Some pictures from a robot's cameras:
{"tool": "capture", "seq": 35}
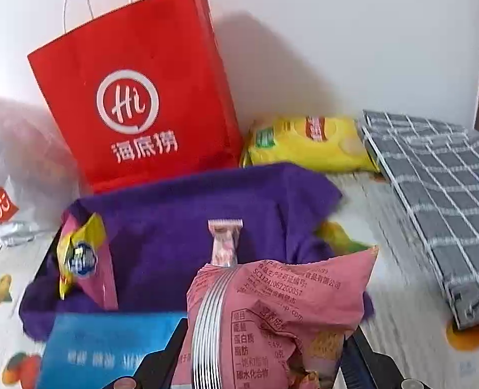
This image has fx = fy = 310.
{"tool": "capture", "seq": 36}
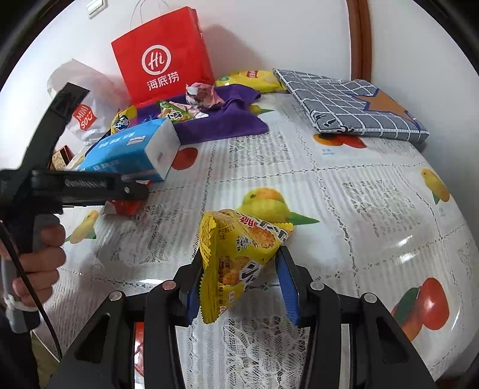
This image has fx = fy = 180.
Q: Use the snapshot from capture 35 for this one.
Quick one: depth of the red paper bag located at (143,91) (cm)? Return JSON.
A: {"answer_cm": 34.0}
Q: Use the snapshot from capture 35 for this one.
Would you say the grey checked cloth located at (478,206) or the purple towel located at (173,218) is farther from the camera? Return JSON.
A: {"answer": "purple towel"}
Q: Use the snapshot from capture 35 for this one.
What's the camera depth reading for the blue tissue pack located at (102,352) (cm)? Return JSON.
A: {"answer_cm": 19.5}
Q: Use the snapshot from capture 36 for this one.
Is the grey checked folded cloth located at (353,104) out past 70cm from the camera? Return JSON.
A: {"answer": false}
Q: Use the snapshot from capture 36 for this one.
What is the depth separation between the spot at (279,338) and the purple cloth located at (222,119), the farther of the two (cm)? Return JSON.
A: {"answer_cm": 15.0}
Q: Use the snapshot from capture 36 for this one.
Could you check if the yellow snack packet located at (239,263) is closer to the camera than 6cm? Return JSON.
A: {"answer": false}
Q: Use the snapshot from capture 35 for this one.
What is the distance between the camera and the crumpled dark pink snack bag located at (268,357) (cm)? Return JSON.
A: {"answer_cm": 7.6}
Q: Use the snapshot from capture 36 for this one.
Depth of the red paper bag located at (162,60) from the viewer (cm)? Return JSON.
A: {"answer_cm": 31.4}
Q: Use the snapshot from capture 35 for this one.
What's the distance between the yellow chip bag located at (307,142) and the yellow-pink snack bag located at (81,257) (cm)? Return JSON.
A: {"answer_cm": 31.3}
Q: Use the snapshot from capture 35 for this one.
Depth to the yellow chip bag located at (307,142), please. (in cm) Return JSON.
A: {"answer_cm": 40.8}
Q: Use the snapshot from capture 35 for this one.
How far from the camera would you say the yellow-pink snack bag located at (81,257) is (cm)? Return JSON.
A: {"answer_cm": 29.4}
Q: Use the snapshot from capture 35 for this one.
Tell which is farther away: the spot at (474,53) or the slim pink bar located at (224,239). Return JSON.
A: {"answer": "spot at (474,53)"}
